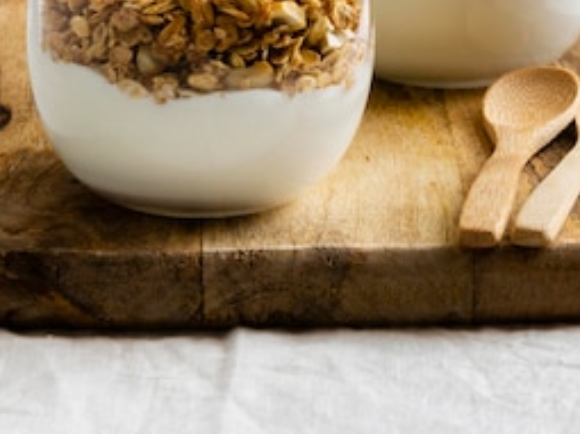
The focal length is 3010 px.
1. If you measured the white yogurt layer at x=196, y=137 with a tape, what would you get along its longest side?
7.4 cm.
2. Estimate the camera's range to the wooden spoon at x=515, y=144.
79.1 cm.
